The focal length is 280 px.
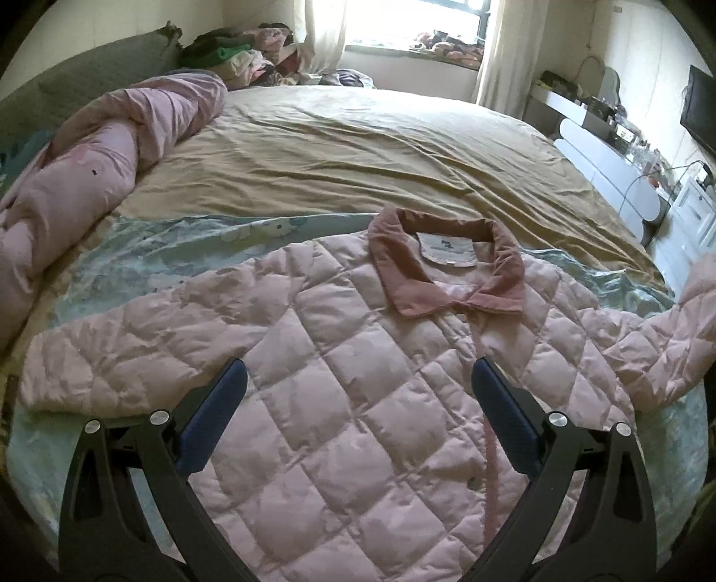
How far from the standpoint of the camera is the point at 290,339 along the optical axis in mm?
268

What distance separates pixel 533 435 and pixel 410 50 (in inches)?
106.01

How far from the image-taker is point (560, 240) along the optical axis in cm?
44.0

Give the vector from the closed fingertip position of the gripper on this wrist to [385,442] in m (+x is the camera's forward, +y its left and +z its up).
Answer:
(0.082, -0.024, -0.103)

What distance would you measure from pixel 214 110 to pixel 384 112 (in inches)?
24.78

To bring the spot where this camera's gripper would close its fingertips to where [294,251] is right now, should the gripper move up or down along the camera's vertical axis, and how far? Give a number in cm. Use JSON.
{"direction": "up", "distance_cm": 7.8}

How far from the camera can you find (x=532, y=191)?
56.2 centimetres

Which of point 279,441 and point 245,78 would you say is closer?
point 279,441

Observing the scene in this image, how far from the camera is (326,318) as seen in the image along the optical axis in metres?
0.29

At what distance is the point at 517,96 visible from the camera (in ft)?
5.74

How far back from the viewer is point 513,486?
0.18 m

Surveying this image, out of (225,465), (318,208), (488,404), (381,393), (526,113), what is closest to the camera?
(488,404)

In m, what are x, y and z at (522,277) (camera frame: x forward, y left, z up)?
(0.340, -0.234, 0.011)

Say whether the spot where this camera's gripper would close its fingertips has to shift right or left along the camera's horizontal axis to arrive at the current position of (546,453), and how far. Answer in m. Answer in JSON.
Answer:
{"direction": "right", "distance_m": 0.053}

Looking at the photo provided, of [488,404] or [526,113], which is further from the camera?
[526,113]

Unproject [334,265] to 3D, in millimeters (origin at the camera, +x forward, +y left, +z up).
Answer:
(335, 28, 25)

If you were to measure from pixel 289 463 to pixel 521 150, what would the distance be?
106.2 cm

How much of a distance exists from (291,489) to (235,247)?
338mm

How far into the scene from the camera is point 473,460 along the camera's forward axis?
0.663ft

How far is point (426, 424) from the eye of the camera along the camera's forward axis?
226mm

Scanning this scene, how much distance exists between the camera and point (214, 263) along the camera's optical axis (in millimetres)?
375

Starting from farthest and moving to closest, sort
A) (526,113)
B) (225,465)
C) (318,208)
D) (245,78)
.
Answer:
(526,113), (245,78), (318,208), (225,465)

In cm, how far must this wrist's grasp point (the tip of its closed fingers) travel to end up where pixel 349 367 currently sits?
13.4

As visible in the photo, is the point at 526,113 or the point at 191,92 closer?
the point at 191,92

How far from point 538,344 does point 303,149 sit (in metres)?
0.64

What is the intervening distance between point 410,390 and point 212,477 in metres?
0.20

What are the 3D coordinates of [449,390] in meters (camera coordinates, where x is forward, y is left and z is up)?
(0.250, -0.092, -0.104)
